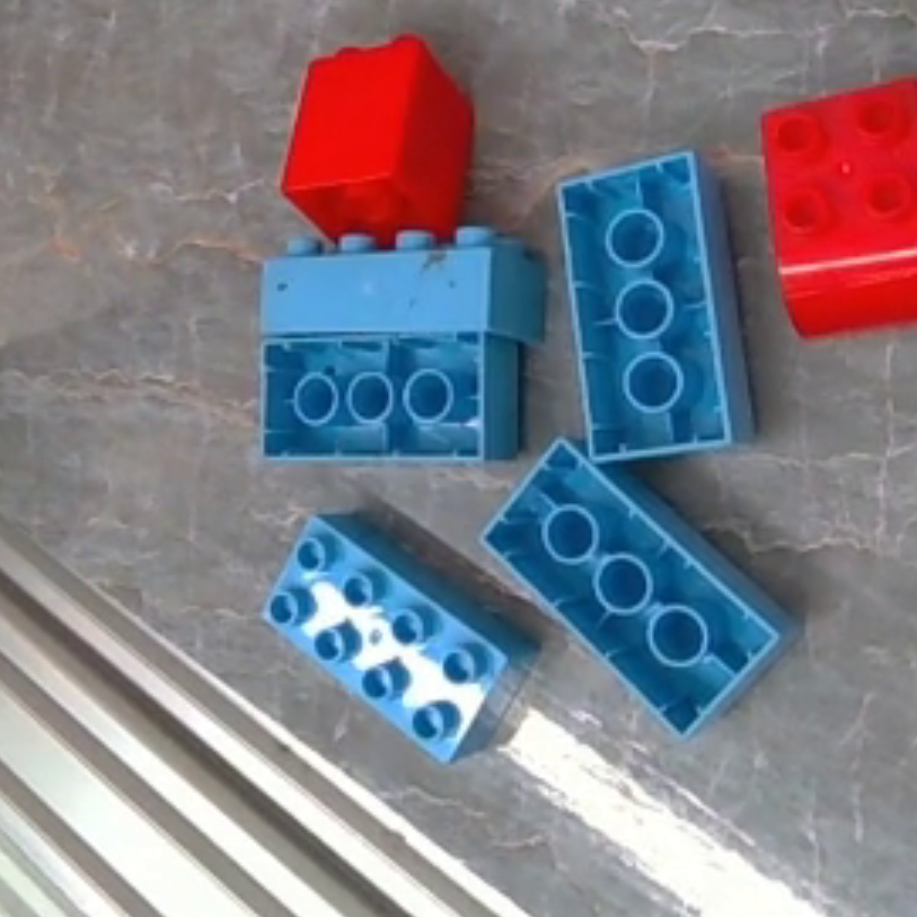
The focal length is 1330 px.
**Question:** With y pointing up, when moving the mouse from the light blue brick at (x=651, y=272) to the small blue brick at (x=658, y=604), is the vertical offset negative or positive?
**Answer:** negative

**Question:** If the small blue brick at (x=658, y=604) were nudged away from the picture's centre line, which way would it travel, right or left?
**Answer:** right

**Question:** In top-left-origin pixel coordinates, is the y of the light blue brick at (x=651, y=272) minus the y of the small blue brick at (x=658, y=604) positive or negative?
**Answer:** negative

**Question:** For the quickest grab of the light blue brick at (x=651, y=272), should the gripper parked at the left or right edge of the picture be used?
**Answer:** right

